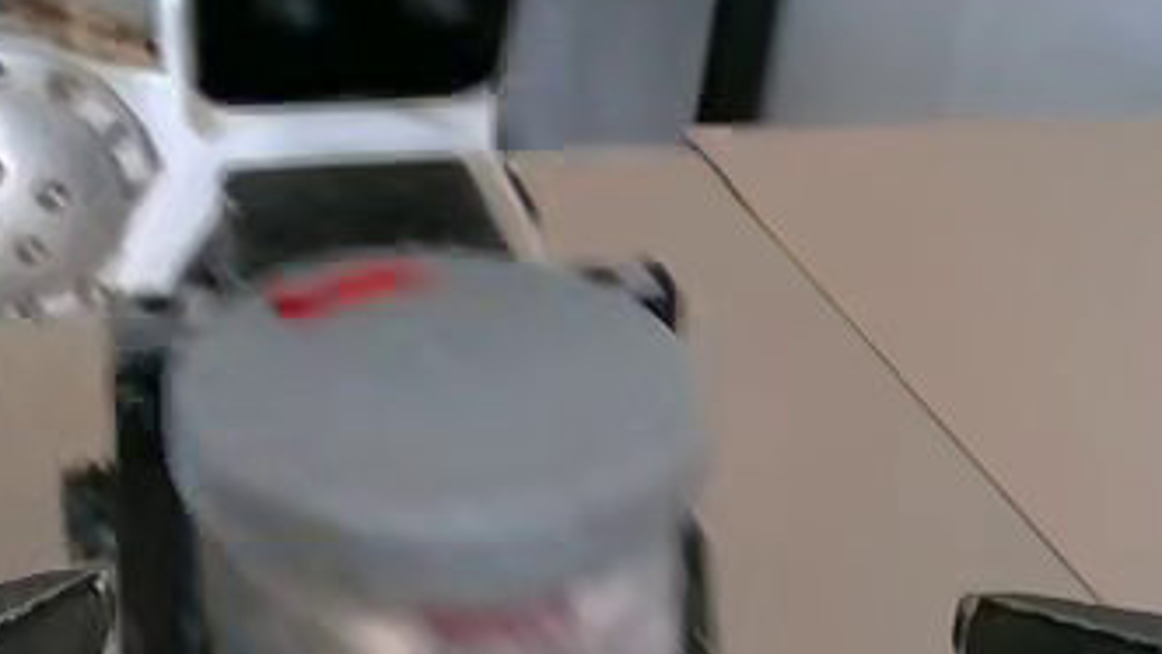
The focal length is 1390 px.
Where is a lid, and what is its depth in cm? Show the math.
Position in the image: (418, 424)
Opposite edges: (169, 430), (698, 430)
Size in the image = 698 - 169 = 529 px
True size ≈ 4.1 cm
Distance from the camera = focal length * true size / size in the image = 1390 * 4.1 / 529 = 10.8 cm
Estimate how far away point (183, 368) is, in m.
0.114
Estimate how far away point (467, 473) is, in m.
0.101
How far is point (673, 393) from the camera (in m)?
0.109
